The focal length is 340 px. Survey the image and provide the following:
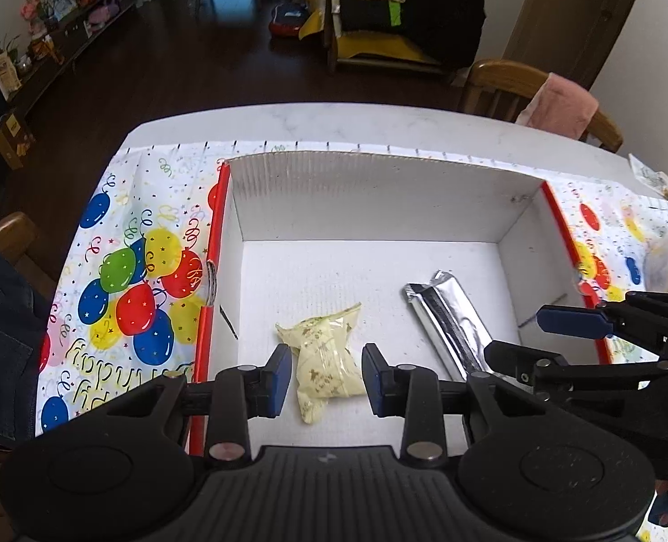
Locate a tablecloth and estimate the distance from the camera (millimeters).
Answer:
(118,264), 299 millimeters

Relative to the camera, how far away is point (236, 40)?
6.475ft

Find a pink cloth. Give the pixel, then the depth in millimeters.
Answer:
(560, 105), 604 millimeters

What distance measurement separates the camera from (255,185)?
0.26 m

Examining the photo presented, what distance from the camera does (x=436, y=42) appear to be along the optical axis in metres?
1.48

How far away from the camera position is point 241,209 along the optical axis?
0.929ft

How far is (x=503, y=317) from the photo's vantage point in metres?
0.31

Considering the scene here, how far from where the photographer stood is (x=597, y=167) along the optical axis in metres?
0.47

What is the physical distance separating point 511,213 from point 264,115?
13.34 inches

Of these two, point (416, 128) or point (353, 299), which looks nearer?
point (353, 299)

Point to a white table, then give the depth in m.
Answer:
(375,120), 0.437 m

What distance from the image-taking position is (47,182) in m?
1.24

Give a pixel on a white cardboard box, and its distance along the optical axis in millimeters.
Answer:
(375, 197), 285 millimeters

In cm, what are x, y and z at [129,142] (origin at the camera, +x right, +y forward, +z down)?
(-28.7, 38.6, -18.1)

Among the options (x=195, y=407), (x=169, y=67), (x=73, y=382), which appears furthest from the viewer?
(x=169, y=67)

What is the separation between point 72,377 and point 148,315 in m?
0.11

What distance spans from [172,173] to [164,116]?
1521mm

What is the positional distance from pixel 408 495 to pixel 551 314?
0.615ft

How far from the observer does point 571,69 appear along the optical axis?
5.652 ft

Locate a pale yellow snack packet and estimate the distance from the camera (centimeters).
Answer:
(326, 363), 23.5 centimeters

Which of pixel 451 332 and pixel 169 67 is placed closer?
pixel 451 332

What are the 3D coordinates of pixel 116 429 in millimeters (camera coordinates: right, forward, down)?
(-48, 57, 36)

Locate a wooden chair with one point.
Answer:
(510,84)
